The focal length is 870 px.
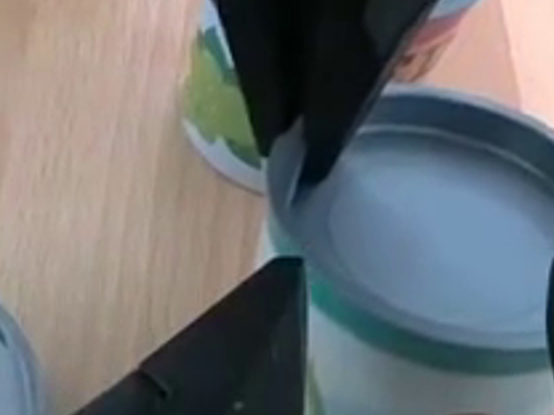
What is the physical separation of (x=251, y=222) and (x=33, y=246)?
57 millimetres

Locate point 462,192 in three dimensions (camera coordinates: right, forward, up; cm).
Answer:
(3.6, 16.7, 0.3)

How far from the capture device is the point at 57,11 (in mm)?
259

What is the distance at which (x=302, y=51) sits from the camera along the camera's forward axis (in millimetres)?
147

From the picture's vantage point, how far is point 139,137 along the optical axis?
246 millimetres

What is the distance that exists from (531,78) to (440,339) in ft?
0.782

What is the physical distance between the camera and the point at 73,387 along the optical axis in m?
0.211

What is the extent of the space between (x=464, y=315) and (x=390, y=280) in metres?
0.014

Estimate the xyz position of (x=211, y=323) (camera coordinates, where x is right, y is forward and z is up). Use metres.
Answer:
(-0.006, 0.088, -0.011)

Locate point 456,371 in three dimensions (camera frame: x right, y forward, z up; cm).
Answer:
(2.9, 13.6, -2.6)

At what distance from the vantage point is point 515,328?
14.5 cm

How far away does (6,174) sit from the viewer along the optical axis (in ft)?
0.763

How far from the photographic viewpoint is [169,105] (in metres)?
0.253

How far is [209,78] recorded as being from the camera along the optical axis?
221mm

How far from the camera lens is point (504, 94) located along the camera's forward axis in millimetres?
334

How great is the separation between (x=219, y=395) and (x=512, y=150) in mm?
116
